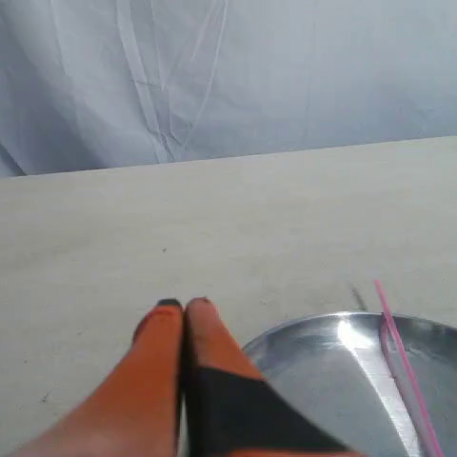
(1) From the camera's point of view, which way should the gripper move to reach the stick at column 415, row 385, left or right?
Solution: right
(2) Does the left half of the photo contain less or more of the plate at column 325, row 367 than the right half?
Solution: less
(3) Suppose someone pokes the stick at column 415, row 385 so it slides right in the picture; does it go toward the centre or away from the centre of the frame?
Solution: away from the centre
